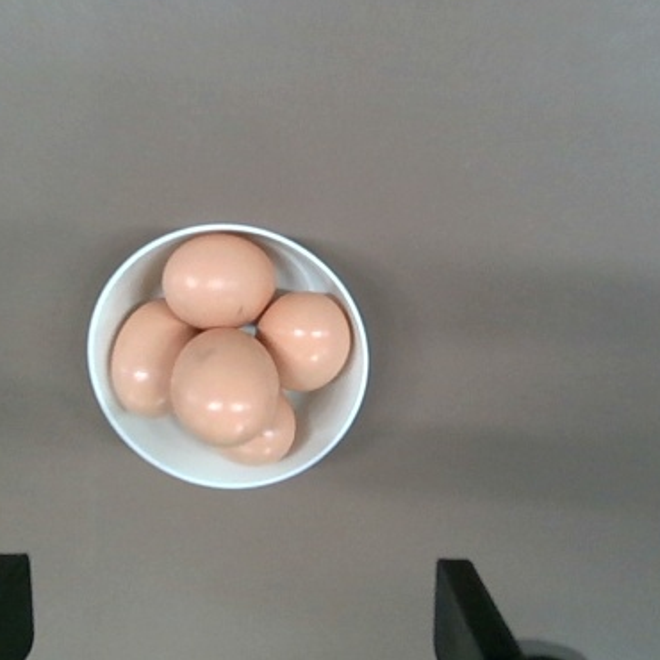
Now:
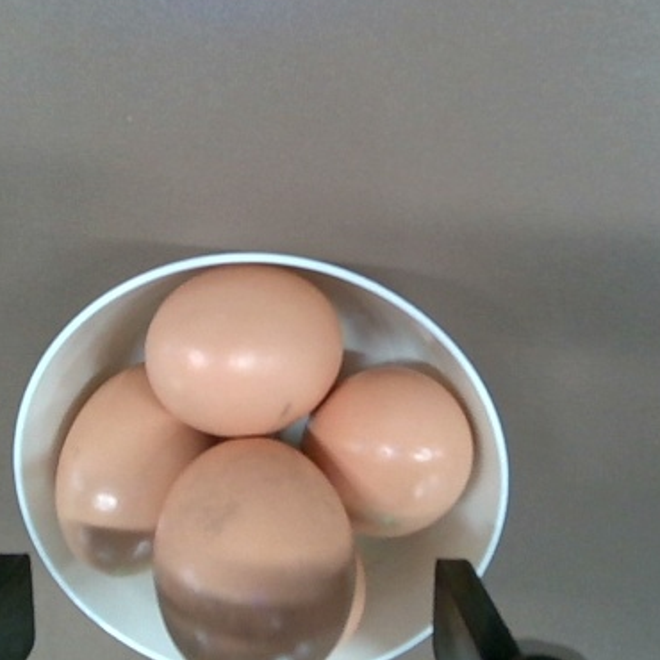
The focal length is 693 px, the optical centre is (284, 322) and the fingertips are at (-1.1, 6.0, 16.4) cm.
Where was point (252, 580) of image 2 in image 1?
[222, 385]
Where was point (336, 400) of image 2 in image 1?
[271, 309]
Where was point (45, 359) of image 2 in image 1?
[105, 290]
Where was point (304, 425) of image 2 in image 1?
[255, 328]
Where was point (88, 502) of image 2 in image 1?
[131, 372]
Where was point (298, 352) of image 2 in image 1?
[248, 279]
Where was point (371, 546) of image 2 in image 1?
[295, 398]
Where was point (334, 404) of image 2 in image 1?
[270, 311]
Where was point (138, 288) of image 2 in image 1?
[157, 247]
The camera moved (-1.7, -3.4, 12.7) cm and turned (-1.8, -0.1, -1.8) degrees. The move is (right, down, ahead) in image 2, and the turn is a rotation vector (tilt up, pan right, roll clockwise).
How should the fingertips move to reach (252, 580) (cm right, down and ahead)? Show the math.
Match in image 1: (222, 385)
Lens distortion: small
With the camera's turn undone = (222, 385) rotated by (1.8, 0.1, 1.8) degrees = (222, 361)
Parallax in y = 361 - 580 = -219 px
Pixels from centre = 361 - 322 = 39 px
Depth = (focal length * move down - pixels from centre * move ahead) / parallax = (693 * (-3.4) - 39 * 12.7) / (-219) = (-2356.2 - 495.3) / (-219) = -2851.5 / (-219) = 13.0 cm
Right of the camera = (x - centre x) * depth / focal length = (252 - 284) * 13.0 / 693 = -0.6 cm
Down from the camera = (y - centre y) * depth / focal length = (580 - 322) * 13.0 / 693 = 4.8 cm
From the fingertips = (right, down, depth) - fingertips = (-0.6, 4.8, 13.0) - (-1.1, 6.0, 16.4) = (0.5, -1.2, -3.4) cm
Is that point where the fingertips would close? maybe
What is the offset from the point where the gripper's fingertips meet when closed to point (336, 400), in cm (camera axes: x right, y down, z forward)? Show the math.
Match in image 1: (271, 309)
Lens distortion: small
With the camera's turn undone = (271, 309) rotated by (1.8, 0.1, 1.8) degrees = (273, 287)
Parallax in y = 287 - 400 = -113 px
Pixels from centre = 287 - 322 = -35 px
Depth = (focal length * move down - pixels from centre * move ahead) / parallax = (693 * (-3.4) - (-35) * 12.7) / (-113) = (-2356.2 - (-444.5)) / (-113) = -1911.7 / (-113) = 16.9 cm
Right of the camera = (x - centre x) * depth / focal length = (336 - 284) * 16.9 / 693 = 1.3 cm
Down from the camera = (y - centre y) * depth / focal length = (400 - 322) * 16.9 / 693 = 1.9 cm
From the fingertips = (right, down, depth) - fingertips = (1.3, 1.9, 16.9) - (-1.1, 6.0, 16.4) = (2.4, -4.1, 0.5) cm
Is that point where the fingertips would close? no
